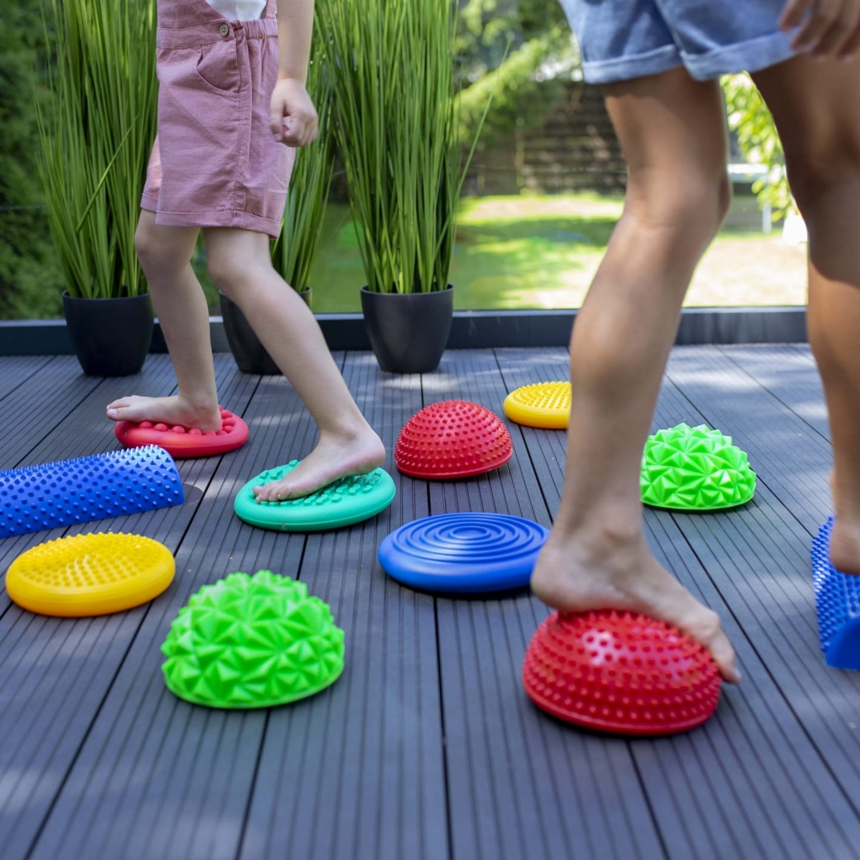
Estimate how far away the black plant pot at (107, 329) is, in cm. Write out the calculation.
Edges: (67, 326), (153, 326)
True span ≈ 28.9 cm
Span in the image = 153 − 67 = 86 px
Focal length ≈ 1010 px
Distance from the camera = focal length × true span / span in the image = 1010 × 28.9 / 86 = 339.4 cm
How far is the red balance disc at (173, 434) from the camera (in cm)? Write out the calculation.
Edges: (121, 444), (248, 428)
True span ≈ 32.8 cm
Span in the image = √((248 − 121)² + (444 − 428)²) = 128 px
Distance from the camera = focal length × true span / span in the image = 1010 × 32.8 / 128 = 258.8 cm
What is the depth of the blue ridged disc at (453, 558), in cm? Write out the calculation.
Edges: (377, 553), (539, 553)
True span ≈ 29.0 cm
Span in the image = 539 − 377 = 162 px
Distance from the camera = focal length × true span / span in the image = 1010 × 29.0 / 162 = 180.8 cm
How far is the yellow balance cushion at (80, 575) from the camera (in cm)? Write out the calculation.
Edges: (5, 582), (175, 567)
True span ≈ 29.9 cm
Span in the image = √((175 − 5)² + (582 − 567)²) = 171 px
Distance from the camera = focal length × true span / span in the image = 1010 × 29.9 / 171 = 176.6 cm
